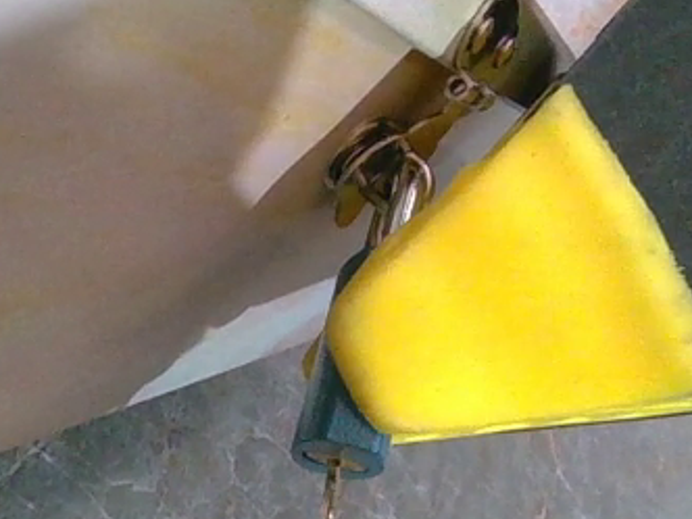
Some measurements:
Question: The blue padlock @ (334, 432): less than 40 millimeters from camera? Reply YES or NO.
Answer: NO

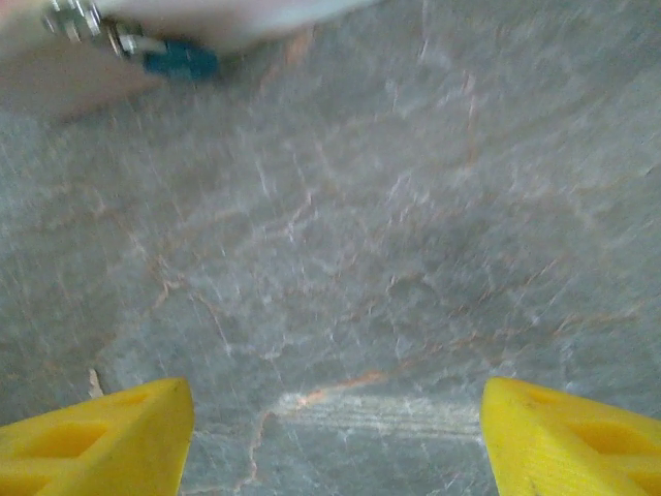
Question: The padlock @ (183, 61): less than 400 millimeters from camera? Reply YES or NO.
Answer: YES

